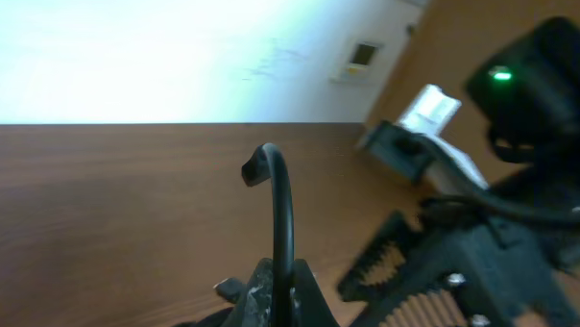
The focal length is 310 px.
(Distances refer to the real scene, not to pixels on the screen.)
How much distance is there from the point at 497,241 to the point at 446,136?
0.764m

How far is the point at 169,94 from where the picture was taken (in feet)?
2.013

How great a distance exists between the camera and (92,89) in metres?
0.531

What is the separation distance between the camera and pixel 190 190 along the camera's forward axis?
0.528m

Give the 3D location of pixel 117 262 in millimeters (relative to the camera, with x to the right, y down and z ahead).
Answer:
(-218, 124, 390)

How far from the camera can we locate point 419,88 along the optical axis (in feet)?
2.915

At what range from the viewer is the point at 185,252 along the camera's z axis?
43.5 cm

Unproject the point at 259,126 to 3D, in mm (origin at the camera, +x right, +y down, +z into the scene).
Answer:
(-76, -93, 784)

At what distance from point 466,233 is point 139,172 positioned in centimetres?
50.2

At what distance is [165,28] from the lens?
0.531 metres

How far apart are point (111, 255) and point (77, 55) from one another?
32.2 cm

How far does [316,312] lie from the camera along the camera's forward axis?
63 mm

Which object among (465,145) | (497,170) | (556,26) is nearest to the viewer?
(556,26)

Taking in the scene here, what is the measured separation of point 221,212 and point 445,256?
414mm

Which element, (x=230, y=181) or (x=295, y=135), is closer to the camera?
(x=230, y=181)

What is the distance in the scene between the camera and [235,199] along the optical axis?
0.552m

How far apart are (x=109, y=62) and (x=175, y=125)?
0.175m

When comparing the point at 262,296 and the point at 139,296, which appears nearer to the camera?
the point at 262,296

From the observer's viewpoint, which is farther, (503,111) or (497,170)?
(497,170)

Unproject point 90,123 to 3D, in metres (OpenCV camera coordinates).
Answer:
(-0.366, -0.073, 0.568)

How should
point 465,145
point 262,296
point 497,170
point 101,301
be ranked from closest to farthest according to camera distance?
point 262,296, point 101,301, point 497,170, point 465,145

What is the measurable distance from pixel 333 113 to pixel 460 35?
0.380 meters

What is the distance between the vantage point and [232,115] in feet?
2.404
